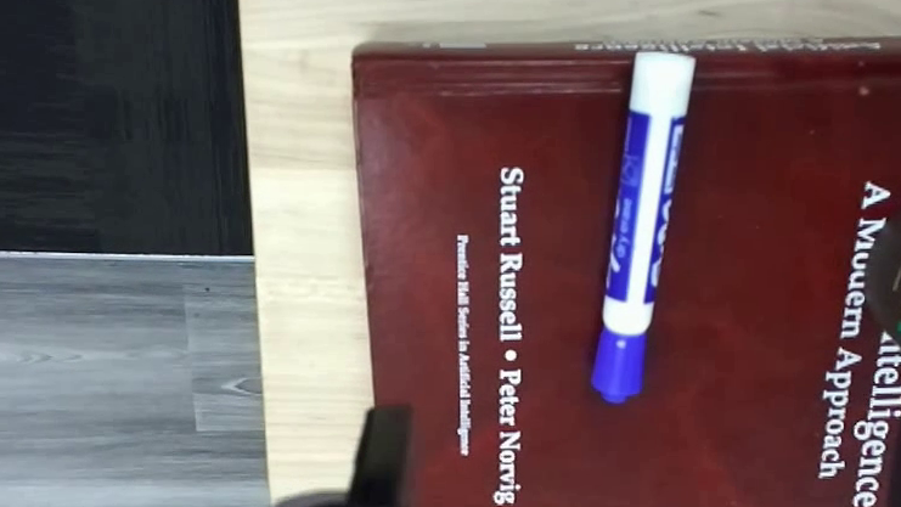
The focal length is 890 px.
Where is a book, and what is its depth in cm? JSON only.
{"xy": [750, 316], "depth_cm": 32.8}
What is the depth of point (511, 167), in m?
0.30
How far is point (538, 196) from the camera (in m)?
0.31
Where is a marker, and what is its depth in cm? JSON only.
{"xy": [642, 225], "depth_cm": 29.4}
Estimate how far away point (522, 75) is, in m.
0.29
